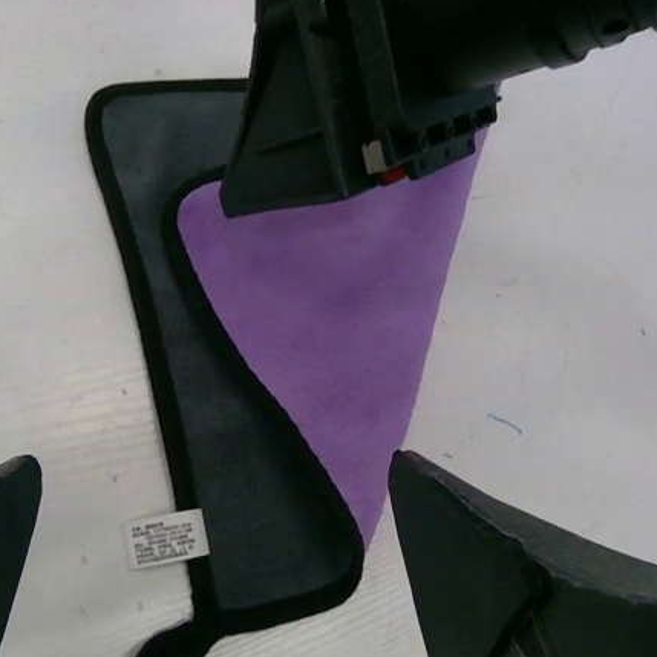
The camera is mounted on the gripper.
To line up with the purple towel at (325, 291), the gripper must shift right.
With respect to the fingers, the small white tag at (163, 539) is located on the left.
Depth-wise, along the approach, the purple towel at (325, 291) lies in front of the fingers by 6.5 in.
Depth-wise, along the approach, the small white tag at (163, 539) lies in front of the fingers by 1.5 in.
